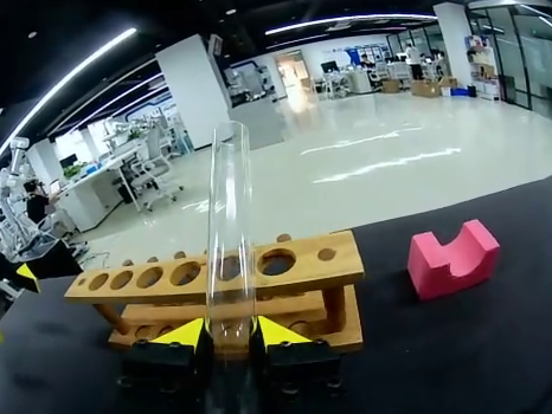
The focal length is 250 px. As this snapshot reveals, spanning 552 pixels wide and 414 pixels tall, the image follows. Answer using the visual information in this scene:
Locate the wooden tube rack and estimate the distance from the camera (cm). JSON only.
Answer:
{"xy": [313, 264], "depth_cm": 12.9}

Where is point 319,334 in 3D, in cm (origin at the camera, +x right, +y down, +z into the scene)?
(3.4, 9.1, 16.4)

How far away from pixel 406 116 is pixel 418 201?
8.580 feet

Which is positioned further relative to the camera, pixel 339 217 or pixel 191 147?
pixel 191 147

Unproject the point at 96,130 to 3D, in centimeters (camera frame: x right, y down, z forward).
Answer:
(-417.0, -196.7, 466.8)

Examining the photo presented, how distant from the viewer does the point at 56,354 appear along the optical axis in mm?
180

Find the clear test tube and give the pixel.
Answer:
(230, 213)

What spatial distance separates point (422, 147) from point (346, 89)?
3.940 m

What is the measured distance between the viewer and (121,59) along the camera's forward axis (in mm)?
3476

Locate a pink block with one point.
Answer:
[454, 262]

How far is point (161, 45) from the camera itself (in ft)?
12.255

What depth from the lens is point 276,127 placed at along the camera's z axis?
367.1cm

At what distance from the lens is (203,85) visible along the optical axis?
4.275m

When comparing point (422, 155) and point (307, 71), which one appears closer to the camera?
point (422, 155)

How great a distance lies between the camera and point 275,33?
524.2cm

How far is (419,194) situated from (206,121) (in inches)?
160.51

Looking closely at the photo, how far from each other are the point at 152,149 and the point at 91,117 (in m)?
3.772

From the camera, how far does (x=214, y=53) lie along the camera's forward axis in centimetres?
442.0

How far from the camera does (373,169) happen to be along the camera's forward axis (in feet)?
7.583

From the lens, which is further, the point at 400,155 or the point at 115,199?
the point at 115,199
